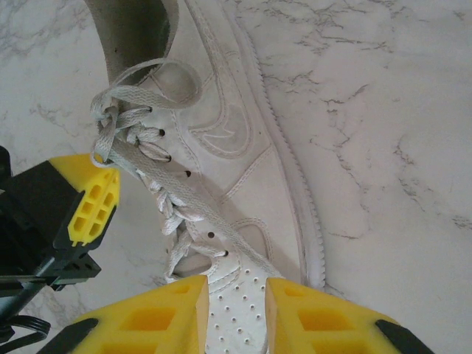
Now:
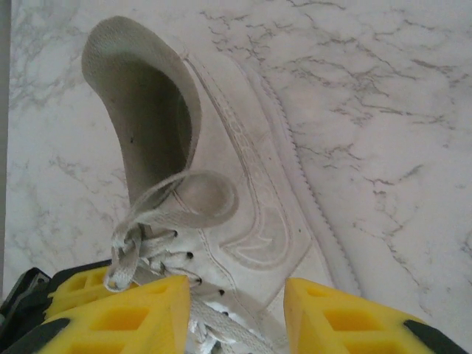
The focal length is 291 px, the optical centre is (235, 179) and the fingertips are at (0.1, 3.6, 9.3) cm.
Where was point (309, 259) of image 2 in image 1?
[267, 156]
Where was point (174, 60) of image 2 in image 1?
out of view
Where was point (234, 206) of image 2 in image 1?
[203, 95]
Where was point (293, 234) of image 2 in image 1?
[254, 132]
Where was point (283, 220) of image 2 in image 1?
[245, 119]
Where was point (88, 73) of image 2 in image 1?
out of view
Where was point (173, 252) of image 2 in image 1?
[147, 127]
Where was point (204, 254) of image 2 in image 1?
[175, 133]
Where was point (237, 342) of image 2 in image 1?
[200, 220]
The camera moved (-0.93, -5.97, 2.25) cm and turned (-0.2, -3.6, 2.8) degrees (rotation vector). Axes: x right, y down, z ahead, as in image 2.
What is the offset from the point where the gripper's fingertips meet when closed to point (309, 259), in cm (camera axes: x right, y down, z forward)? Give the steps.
In image 1: (267, 156)
Lens distortion: small
With the camera's turn undone = (267, 156) rotated by (0.2, 3.6, -2.8) degrees = (284, 153)
Parallax in y = 153 − 259 = -106 px
Pixels from centre = 153 − 179 = -26 px
Depth = (focal length × move down − pixels from centre × move ahead) / parallax = (291 × (-5.97) − (-26) × 2.25) / (-106) = (-1737.27 − (-58.5)) / (-106) = -1678.77 / (-106) = 15.8 cm
Right of the camera = (x − centre x) × depth / focal length = (309 − 235) × 15.8 / 291 = 4.0 cm
Down from the camera = (y − centre y) × depth / focal length = (259 − 179) × 15.8 / 291 = 4.3 cm
Offset = (right, down, depth) − fingertips = (4.0, 4.3, 15.8) − (0.1, 3.6, 9.3) = (3.9, 0.7, 6.5) cm
If I closed now, would that point be between the fingertips? no
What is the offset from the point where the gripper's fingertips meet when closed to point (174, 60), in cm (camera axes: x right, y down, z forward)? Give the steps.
In image 1: out of view, so can't triangulate
Depth ≈ 14.0 cm
Right of the camera = (x − centre x) × depth / focal length = (174 − 235) × 14.0 / 291 = -2.9 cm
Down from the camera = (y − centre y) × depth / focal length = (60 − 179) × 14.0 / 291 = -5.7 cm
Offset = (right, down, depth) − fingertips = (-2.9, -5.7, 14.0) − (0.1, 3.6, 9.3) = (-3.0, -9.3, 4.7) cm
If I closed now, would that point be between the fingertips? no
